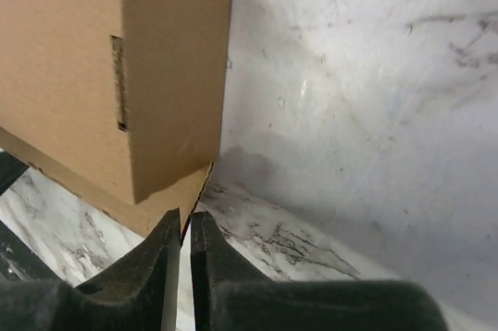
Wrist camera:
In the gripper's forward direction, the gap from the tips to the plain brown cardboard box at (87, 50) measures 25mm.
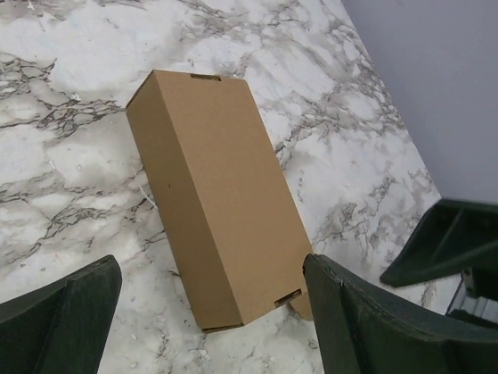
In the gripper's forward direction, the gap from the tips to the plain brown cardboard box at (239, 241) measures 57mm.
